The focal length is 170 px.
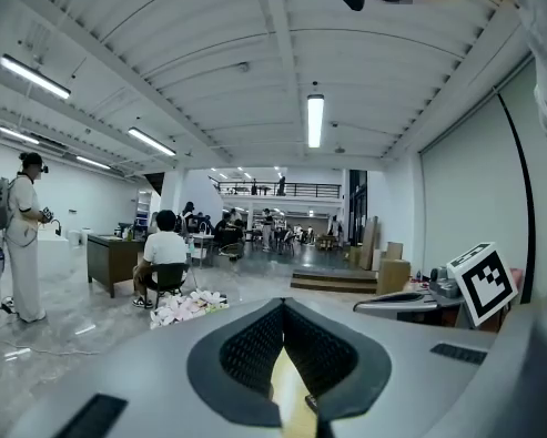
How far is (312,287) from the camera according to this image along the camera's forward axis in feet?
9.91

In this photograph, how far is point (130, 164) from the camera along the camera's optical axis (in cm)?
415.1

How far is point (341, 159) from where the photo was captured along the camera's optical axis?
3.61m

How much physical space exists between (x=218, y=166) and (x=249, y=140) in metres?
1.33

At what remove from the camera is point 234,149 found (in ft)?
12.39

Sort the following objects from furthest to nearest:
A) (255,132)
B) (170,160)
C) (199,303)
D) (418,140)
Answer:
(170,160) > (255,132) > (418,140) > (199,303)

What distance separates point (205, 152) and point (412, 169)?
450.1 cm

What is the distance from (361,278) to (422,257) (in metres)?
1.24

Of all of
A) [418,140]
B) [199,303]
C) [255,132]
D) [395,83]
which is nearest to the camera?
[199,303]

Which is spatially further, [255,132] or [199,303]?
[255,132]

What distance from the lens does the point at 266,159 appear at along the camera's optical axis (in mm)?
3978

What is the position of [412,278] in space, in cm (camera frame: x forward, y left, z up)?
(201.8, -209.6, -91.9)

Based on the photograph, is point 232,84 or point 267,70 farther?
point 232,84

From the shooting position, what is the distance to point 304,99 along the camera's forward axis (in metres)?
2.02

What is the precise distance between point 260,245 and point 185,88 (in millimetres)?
3938

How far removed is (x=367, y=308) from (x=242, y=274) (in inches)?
148.56

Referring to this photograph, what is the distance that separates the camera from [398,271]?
2198 mm

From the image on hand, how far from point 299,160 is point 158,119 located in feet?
10.08

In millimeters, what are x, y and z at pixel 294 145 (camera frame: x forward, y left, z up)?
(3410, -445, 1576)

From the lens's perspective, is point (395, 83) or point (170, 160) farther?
point (170, 160)

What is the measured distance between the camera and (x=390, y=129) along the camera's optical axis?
7.581 ft

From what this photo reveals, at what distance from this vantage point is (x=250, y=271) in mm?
4024

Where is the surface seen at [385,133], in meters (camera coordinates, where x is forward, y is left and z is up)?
(2.459, -1.992, 1.537)
